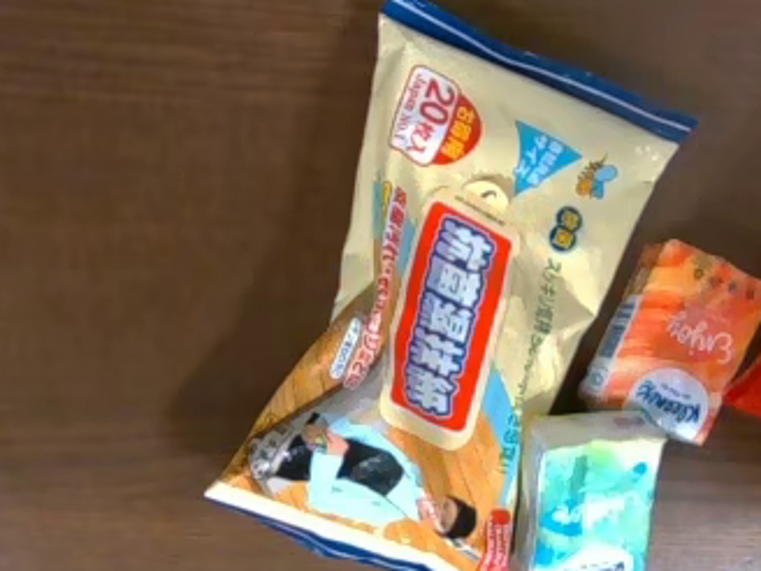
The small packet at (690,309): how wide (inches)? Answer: About 2.2 in
